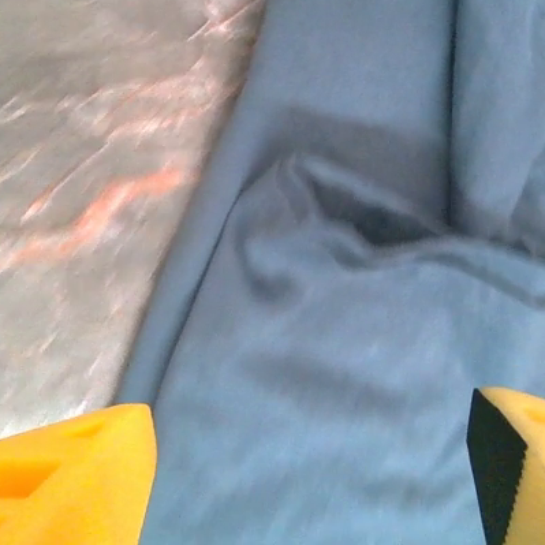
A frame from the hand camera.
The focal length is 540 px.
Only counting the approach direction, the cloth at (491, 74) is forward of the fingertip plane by 12.9 cm.
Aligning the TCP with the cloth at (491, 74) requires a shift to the right.
